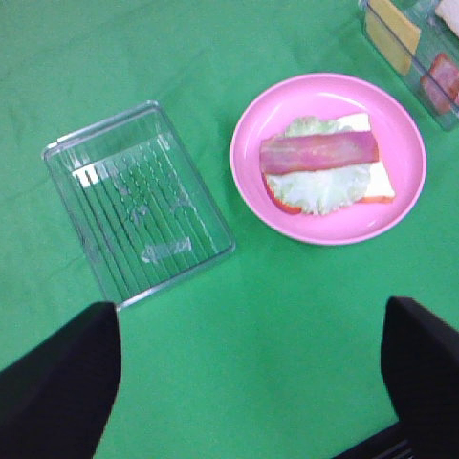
Question: The container at 150,225 gets reached by a sideways scan starting at the image centre if the scan goes which way, left or right?
Answer: Left.

Question: Dragging the sandwich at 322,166 to the left in the image: toward the centre or away from the centre?
Answer: Toward the centre.

Question: Gust hitting the container at 150,225 on its outward-facing side: would it move left or right in the photo?
Answer: Right.

